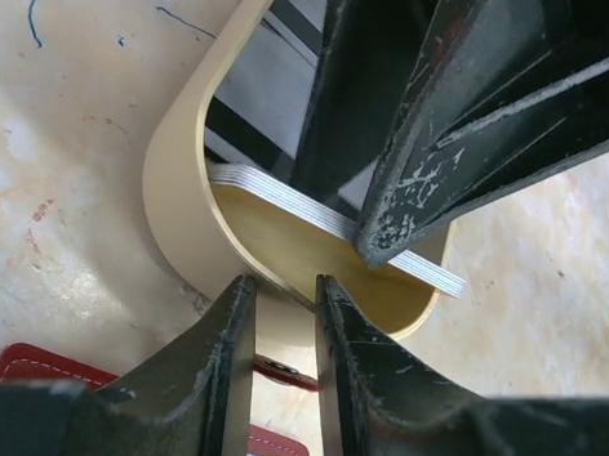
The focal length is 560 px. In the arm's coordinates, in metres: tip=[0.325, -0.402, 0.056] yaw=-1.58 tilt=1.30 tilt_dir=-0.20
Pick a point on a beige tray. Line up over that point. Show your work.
Beige tray: at (227, 236)
Spot straight below the gripper: (284, 288)
Gap right in the image ~ -0.019 m
Gap up in the image ~ 0.010 m
Image right, in the arm's axes = (cos(yaw), sin(yaw)) = (cos(-1.58), sin(-1.58)) = (-0.009, -1.000)
Image up, in the arm's axes = (-sin(yaw), cos(yaw)) = (1.000, -0.009)
Move = gap right * image right + gap up * image up = -0.019 * (-0.009, -1.000) + 0.010 * (1.000, -0.009) = (0.010, 0.019) m
Goal = tip + move = (0.325, -0.402) + (0.010, 0.019) = (0.335, -0.383) m
Distance to move = sqrt(0.010**2 + 0.019**2) = 0.021 m
Lined up already (within 0.02 m)? 0.021 >= 0.02, so no
